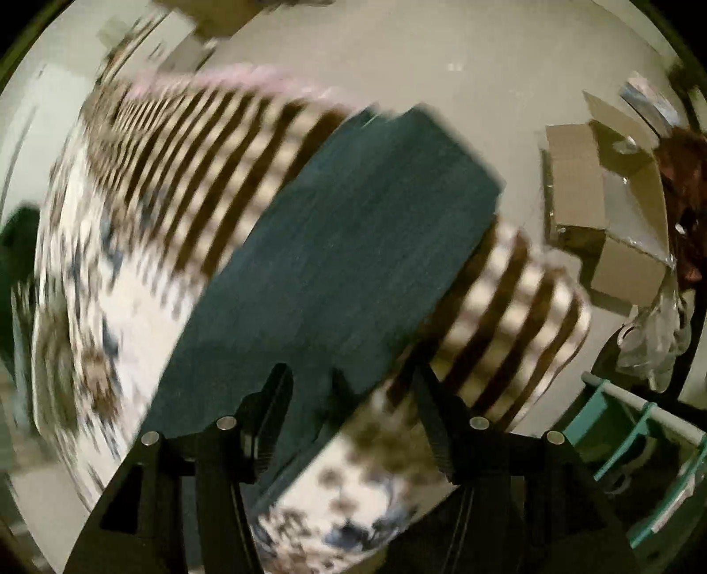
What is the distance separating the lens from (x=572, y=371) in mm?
424

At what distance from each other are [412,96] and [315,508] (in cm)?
79.7

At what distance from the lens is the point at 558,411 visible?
0.43 m

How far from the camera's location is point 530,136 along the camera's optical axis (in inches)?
17.86

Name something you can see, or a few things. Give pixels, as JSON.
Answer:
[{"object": "pant leg", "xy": [344, 264]}, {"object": "teal rack", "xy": [627, 424]}, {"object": "brown-and-cream striped blanket", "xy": [211, 145]}]

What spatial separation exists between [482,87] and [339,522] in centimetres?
88.9

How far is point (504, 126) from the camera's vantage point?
18.50 inches

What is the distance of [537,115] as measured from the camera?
44.1 centimetres

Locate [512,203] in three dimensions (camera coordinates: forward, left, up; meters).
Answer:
(0.481, -0.338, 0.201)

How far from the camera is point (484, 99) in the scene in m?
0.48

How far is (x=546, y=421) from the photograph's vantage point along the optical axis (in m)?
0.44

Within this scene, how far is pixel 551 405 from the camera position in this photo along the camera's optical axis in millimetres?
435

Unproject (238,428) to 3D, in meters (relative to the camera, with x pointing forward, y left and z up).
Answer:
(0.074, 0.037, -0.042)

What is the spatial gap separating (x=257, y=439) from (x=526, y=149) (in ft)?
2.28
